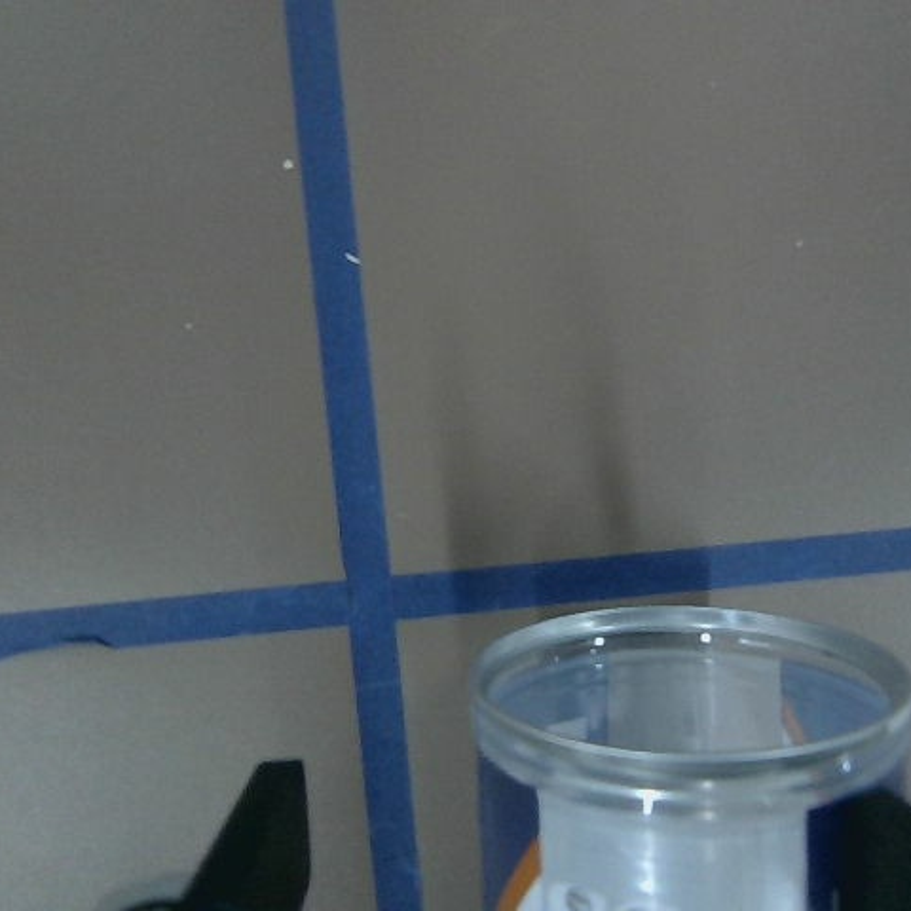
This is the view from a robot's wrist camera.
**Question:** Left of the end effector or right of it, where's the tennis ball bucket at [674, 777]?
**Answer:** In this image, the tennis ball bucket at [674, 777] sits on the gripper's right.

